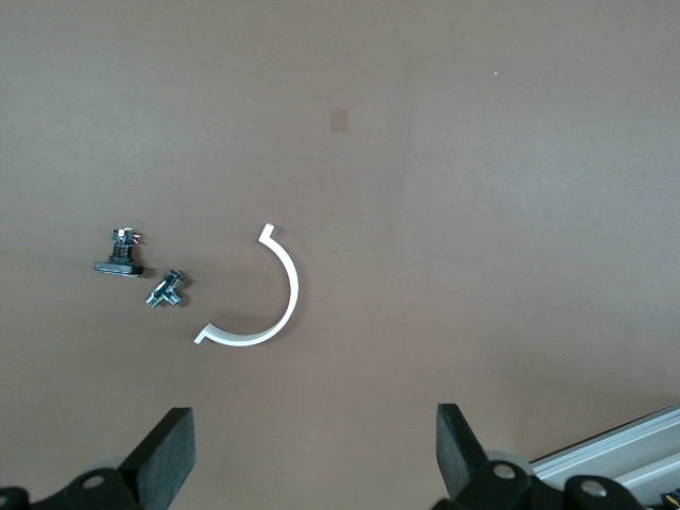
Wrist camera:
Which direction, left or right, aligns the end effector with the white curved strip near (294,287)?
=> left
